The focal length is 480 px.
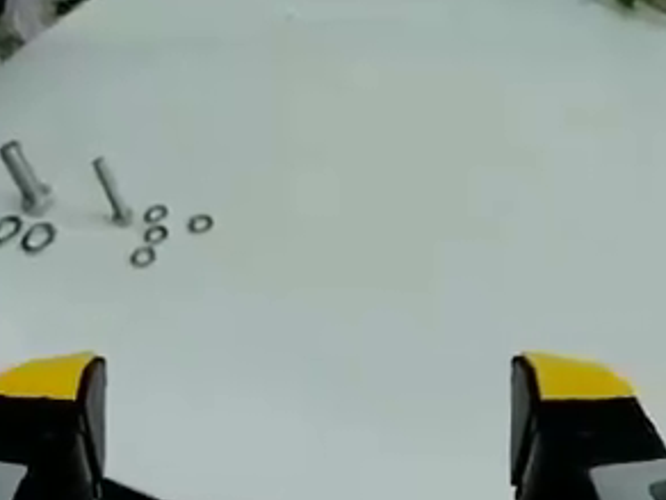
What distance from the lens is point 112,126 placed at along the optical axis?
0.457 m

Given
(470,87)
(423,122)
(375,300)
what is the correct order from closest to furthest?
(375,300) → (423,122) → (470,87)

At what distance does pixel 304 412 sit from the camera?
253mm

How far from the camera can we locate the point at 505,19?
56.3 cm

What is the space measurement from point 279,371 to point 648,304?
23.6 centimetres

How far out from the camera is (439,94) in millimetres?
445

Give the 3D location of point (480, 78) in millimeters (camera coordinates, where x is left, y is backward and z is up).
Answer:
(-155, -461, 170)

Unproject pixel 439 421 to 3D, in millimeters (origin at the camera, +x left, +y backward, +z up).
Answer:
(-57, -243, -92)

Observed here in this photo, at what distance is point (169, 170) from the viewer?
1.310 feet

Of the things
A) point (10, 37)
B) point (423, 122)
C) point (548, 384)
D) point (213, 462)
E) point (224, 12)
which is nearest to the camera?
point (548, 384)

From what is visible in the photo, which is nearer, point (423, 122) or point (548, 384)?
point (548, 384)

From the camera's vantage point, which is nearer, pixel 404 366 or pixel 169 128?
pixel 404 366

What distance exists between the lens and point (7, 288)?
31.6cm

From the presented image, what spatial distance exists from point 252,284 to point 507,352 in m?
0.165

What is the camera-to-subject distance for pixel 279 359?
27.6 cm

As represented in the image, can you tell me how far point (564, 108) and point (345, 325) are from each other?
0.999 ft

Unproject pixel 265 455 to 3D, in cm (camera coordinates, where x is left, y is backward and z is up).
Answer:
(3.2, -23.7, -10.9)

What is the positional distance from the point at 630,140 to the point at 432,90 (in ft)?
0.666

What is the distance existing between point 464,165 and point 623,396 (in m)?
0.305

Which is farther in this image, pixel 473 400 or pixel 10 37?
pixel 10 37

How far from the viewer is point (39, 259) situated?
0.337 metres

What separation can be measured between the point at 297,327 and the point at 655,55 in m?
0.542

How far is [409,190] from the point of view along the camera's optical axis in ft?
1.182
